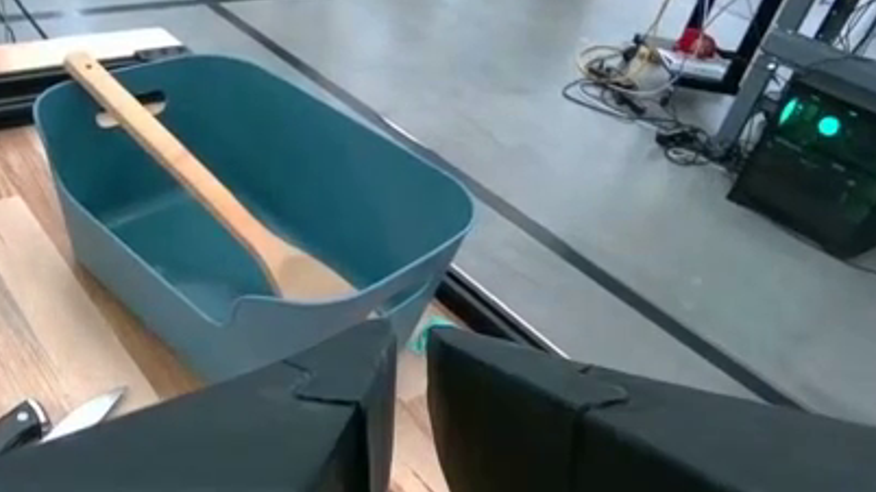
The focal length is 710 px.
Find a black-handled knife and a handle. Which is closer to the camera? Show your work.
Black-handled knife: at (20, 427), depth ≈ 38.8 cm
Handle: at (107, 90), depth ≈ 48.6 cm
Compare the depths: 38.8 < 48.6
Answer: black-handled knife
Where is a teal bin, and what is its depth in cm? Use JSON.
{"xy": [341, 188], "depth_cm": 53.8}
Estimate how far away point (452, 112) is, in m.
2.884
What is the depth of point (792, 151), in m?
2.526
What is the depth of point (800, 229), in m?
2.555
